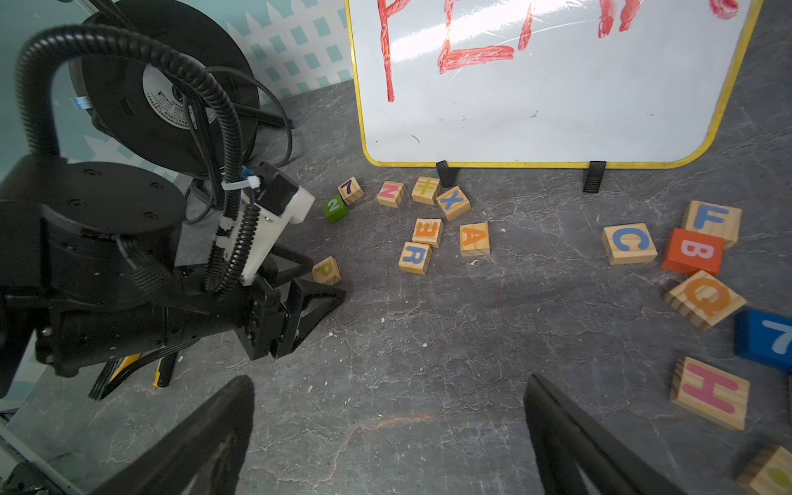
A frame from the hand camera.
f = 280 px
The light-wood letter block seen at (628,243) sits 25 centimetres from the gripper's fingertips.
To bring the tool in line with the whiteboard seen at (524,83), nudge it right.
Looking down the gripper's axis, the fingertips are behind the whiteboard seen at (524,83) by 25 centimetres.
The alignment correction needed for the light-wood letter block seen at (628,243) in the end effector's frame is 20 centimetres right and 2 centimetres down.
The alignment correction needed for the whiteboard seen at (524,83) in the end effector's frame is 13 centimetres right and 9 centimetres up.
